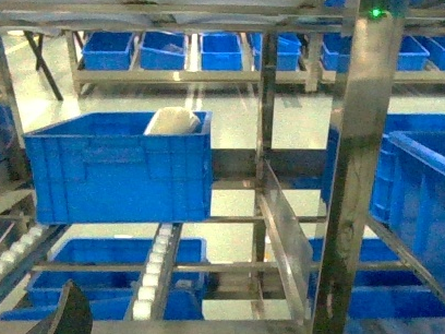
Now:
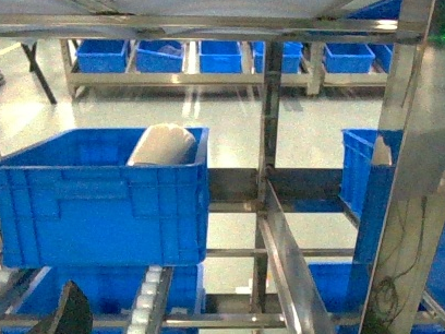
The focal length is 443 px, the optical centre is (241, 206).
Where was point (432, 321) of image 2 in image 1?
[404, 268]
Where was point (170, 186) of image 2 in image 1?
[180, 152]
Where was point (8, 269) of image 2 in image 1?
[40, 225]
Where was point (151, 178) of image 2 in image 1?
[163, 146]
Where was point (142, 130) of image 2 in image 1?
[151, 113]
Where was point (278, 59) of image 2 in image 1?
[274, 49]
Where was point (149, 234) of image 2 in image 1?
[162, 194]
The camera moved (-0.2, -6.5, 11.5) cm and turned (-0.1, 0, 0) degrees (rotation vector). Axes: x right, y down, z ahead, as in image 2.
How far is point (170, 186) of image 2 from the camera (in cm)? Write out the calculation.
Same point in image 1: (180, 152)
Lens distortion: small
Without the rotation = (180, 152) rotated by (0.1, 0, 0) degrees = (180, 151)
Shift in y = 151 - 186 = -35 px
Pixels from centre = 151 - 206 = -55 px
Depth = (focal length × move down - pixels from centre × move ahead) / shift = (443 × (-6.5) - (-55) × 11.5) / (-35) = (-2879.5 - (-632.5)) / (-35) = -2247 / (-35) = 64.2 cm
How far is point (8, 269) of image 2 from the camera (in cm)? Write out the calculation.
Same point in image 1: (40, 225)
Lens distortion: small
Without the rotation = (40, 225) rotated by (0.1, 0, 0) degrees = (40, 224)
Shift in y = 224 - 269 = -45 px
Pixels from centre = 224 - 206 = 18 px
Depth = (focal length × move down - pixels from centre × move ahead) / shift = (443 × (-6.5) - 18 × 11.5) / (-45) = (-2879.5 - 207) / (-45) = -3086.5 / (-45) = 68.6 cm
